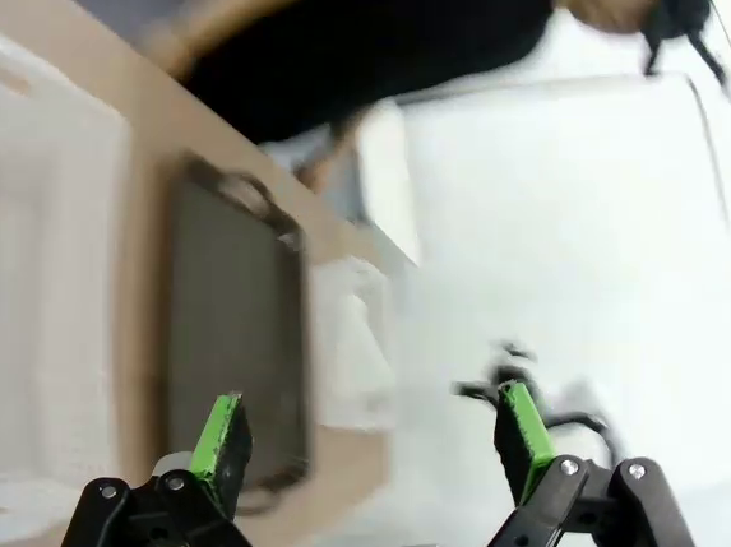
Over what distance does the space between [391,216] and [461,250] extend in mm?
437

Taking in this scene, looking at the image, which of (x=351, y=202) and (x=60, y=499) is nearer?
(x=60, y=499)

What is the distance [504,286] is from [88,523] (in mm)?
1628

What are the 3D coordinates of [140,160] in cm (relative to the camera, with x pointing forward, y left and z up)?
(42.8, 23.1, 11.7)

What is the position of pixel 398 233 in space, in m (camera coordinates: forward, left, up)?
(1.384, -0.100, 0.119)

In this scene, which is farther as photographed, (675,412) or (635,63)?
(635,63)

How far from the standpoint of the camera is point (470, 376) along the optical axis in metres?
1.578

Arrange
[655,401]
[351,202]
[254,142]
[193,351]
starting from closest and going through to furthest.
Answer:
[193,351] → [254,142] → [351,202] → [655,401]

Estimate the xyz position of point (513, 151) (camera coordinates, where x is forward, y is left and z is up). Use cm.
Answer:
(168.4, -57.4, 47.1)

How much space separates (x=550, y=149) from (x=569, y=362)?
803mm

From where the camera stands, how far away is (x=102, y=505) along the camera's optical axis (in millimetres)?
81

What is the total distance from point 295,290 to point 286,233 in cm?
8.7

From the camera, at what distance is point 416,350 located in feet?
5.387

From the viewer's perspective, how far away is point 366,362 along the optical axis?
773mm

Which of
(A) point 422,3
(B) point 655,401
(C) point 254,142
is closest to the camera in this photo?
(A) point 422,3

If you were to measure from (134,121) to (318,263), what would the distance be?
443 millimetres

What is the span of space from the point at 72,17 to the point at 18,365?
0.332 metres

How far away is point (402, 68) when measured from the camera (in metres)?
0.626

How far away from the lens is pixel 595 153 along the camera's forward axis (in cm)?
159.5

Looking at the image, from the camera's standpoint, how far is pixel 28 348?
0.894 ft

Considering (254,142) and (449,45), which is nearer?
(449,45)

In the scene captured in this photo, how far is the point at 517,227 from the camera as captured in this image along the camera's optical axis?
163.0 cm

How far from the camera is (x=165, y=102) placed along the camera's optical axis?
477mm
